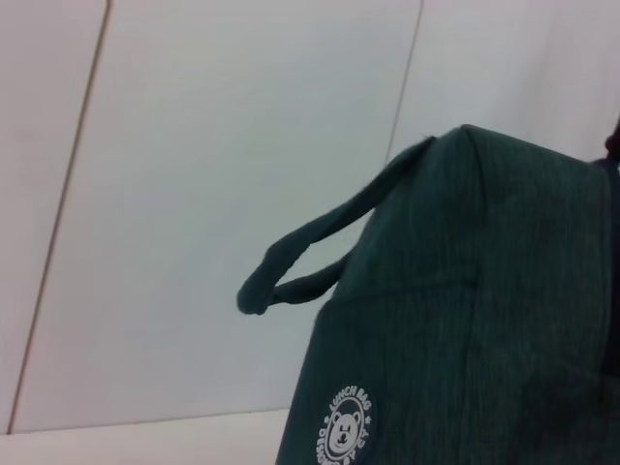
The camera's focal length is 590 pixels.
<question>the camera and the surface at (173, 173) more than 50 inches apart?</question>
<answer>no</answer>
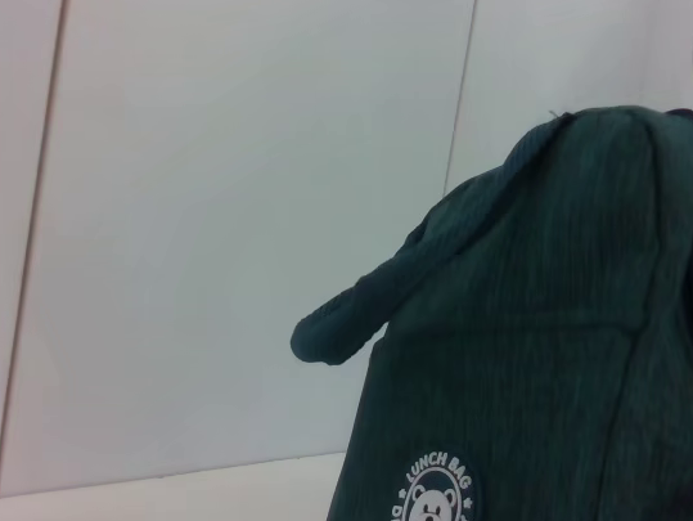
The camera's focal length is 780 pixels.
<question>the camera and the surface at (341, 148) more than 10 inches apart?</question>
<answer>yes</answer>
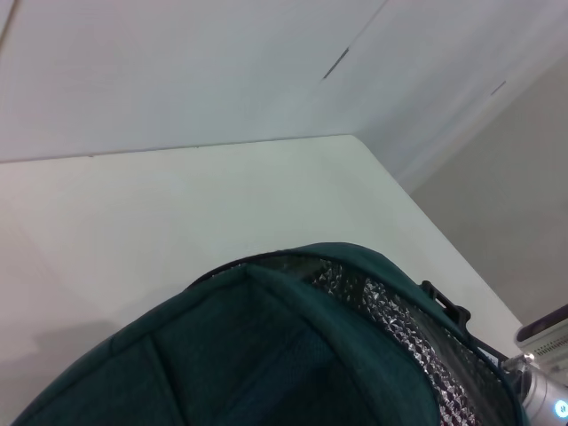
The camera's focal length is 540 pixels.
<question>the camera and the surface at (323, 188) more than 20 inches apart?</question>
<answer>yes</answer>
